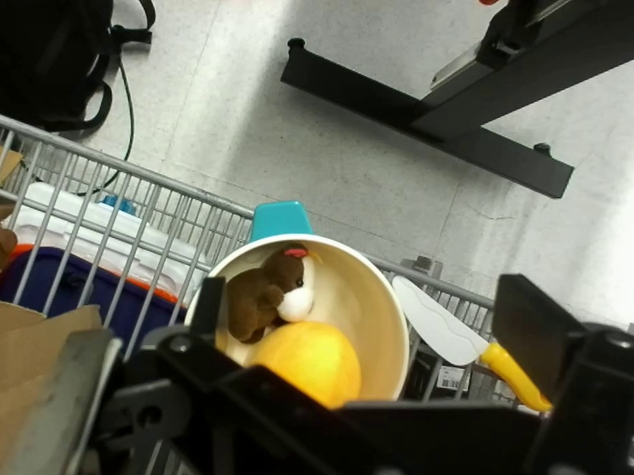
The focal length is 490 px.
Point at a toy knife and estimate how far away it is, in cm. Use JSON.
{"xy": [443, 331], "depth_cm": 32.9}
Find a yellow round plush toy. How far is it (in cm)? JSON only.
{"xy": [311, 364], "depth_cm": 26.9}
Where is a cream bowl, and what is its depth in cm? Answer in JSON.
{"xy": [373, 303], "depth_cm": 28.3}
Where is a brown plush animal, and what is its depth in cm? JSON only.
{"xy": [255, 303], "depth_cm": 28.1}
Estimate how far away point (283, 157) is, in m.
1.043
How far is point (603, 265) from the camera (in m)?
1.078
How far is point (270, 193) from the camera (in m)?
1.045
